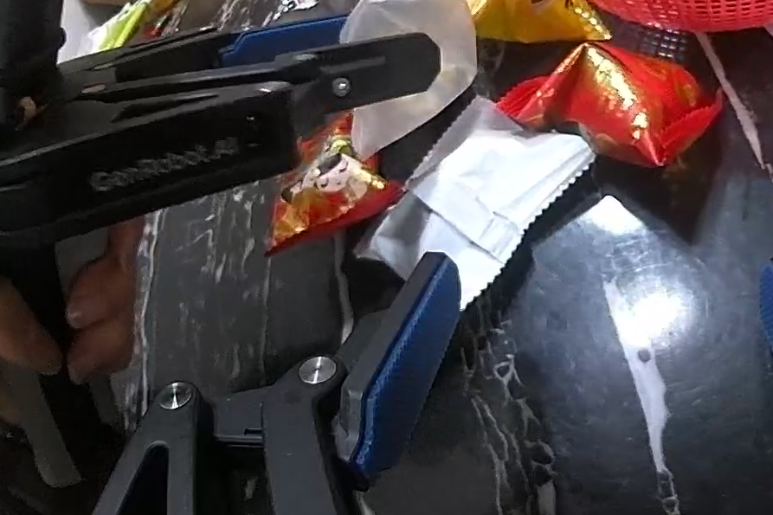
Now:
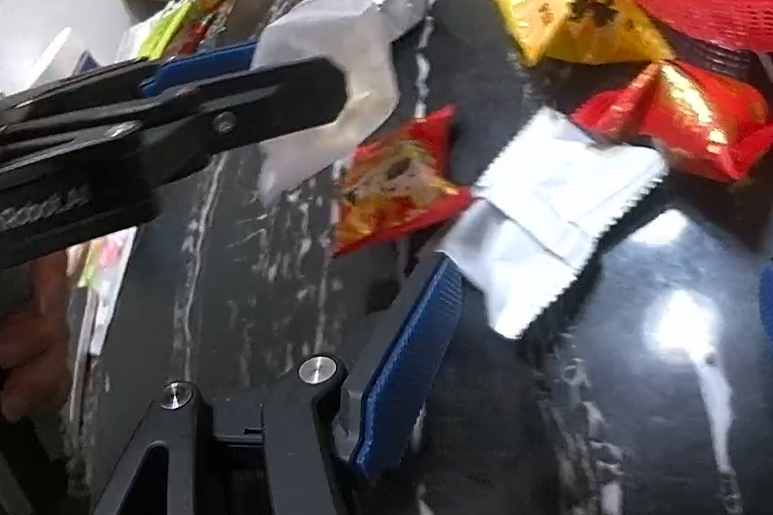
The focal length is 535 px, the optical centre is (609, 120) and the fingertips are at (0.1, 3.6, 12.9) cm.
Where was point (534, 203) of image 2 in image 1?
[458, 194]
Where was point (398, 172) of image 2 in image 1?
[329, 167]
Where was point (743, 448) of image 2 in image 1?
[682, 448]
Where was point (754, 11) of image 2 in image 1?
out of view
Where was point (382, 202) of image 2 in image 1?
[314, 199]
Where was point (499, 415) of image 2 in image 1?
[435, 413]
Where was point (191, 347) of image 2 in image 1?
[148, 352]
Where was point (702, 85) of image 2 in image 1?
[626, 67]
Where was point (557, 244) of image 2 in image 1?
[482, 236]
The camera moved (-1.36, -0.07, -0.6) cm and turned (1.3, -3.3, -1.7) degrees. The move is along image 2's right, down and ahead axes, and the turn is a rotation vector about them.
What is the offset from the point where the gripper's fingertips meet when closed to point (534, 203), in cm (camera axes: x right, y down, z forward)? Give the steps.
Same point in image 1: (458, 194)
Lens distortion: too large to triangulate
Depth ~ 16.0 cm
Right of the camera = (x - centre x) * depth / focal length = (534 - 609) * 16.0 / 535 = -2.2 cm
Down from the camera = (y - centre y) * depth / focal length = (203 - 120) * 16.0 / 535 = 2.5 cm
Offset = (right, down, depth) - fingertips = (-2.2, 2.5, 16.0) - (0.1, 3.6, 12.9) = (-2.3, -1.1, 3.1) cm
If I closed now, would that point be between the fingertips? no
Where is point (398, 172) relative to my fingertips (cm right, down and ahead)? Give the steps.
Same point in image 1: (329, 167)
Lens distortion: too large to triangulate
Depth ~ 18.0 cm
Right of the camera ~ -7.5 cm
Down from the camera ~ 1.9 cm
Offset = (right, down, depth) - fingertips = (-7.5, 1.9, 18.0) - (0.1, 3.6, 12.9) = (-7.6, -1.7, 5.1) cm
If I closed now, would that point be between the fingertips? no
